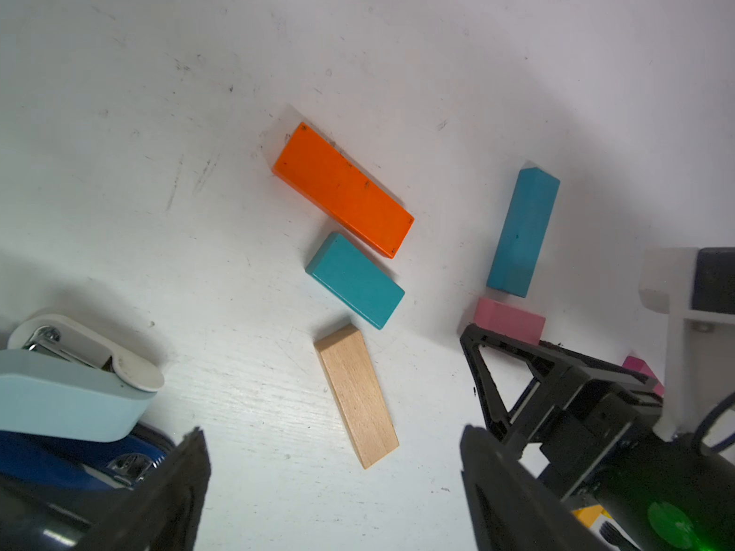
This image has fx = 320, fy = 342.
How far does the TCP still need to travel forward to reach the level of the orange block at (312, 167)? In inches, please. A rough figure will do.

5

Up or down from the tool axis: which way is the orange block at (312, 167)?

up

